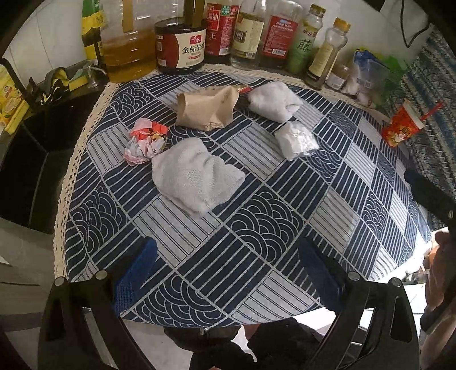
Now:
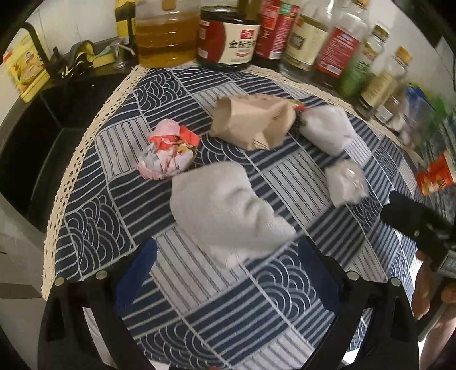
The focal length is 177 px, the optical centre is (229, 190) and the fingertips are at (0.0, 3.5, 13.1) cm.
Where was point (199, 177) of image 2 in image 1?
[170, 154]
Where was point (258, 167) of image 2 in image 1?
[217, 142]
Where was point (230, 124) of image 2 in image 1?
[187, 111]
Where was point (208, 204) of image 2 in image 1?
[179, 171]
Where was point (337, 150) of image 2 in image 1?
[282, 117]
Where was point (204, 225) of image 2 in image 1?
[179, 187]
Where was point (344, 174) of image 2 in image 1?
[289, 132]
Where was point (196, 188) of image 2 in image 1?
[169, 162]
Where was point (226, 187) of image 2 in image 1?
[189, 154]
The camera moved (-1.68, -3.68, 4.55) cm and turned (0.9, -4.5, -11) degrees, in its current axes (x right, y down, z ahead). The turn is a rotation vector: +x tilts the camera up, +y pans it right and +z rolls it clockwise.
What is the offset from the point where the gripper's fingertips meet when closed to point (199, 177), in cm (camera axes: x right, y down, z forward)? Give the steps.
Match in image 1: (170, 154)
Lens distortion: too large to triangulate
Estimated depth: about 13.0 cm
Right of the camera = (x - centre x) * depth / focal length = (199 - 229) * 13.0 / 177 = -2.2 cm
Down from the camera = (y - centre y) * depth / focal length = (177 - 190) * 13.0 / 177 = -1.0 cm
From the fingertips = (right, down, depth) - fingertips = (-2.2, -1.0, 13.0) - (0.0, 3.5, 13.1) = (-2.2, -4.5, -0.1) cm
Would the fingertips close on that exact spot? no
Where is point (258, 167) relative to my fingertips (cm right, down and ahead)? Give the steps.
Match in image 1: (217, 142)
Lens distortion: too large to triangulate
Estimated depth: about 18.7 cm
Right of the camera = (x - centre x) * depth / focal length = (258 - 229) * 18.7 / 177 = 3.1 cm
Down from the camera = (y - centre y) * depth / focal length = (167 - 190) * 18.7 / 177 = -2.4 cm
From the fingertips = (right, down, depth) - fingertips = (3.1, -2.4, 18.7) - (0.0, 3.5, 13.1) = (3.1, -5.9, 5.6) cm
Would the fingertips close on that exact spot? no
